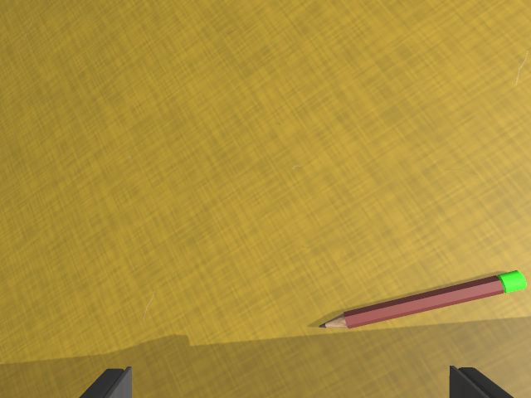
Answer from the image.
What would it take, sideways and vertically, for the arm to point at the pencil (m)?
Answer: 0.079m right, 0.003m up
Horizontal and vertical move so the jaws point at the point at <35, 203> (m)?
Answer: 0.187m left, 0.050m up
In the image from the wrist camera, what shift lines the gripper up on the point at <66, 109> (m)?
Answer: 0.165m left, 0.125m up
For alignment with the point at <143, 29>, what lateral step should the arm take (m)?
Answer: 0.099m left
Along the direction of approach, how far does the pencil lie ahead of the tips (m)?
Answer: 0.078m
